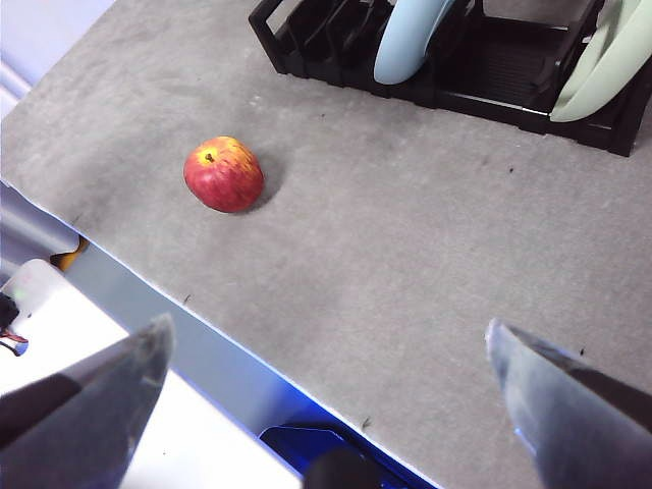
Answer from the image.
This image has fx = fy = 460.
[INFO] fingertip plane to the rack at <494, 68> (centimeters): 37.6
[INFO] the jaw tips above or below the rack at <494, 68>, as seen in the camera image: below
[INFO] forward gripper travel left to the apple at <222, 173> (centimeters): 31.7
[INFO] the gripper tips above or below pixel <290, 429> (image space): above
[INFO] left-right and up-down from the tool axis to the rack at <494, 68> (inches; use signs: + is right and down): 6.3, -2.7
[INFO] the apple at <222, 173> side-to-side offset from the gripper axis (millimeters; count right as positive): -105
